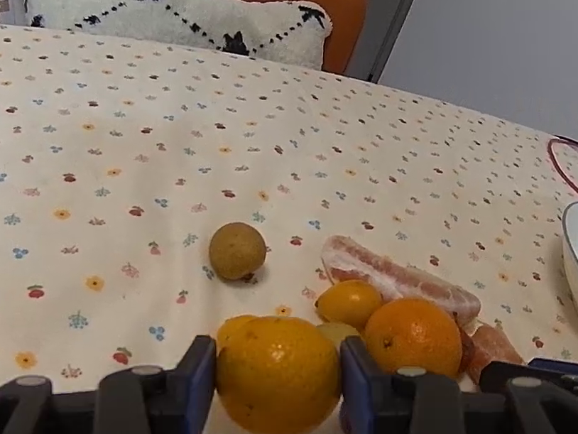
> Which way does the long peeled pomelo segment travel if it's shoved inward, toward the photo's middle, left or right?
Left.
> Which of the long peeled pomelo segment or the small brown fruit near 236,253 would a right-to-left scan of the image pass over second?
The small brown fruit.
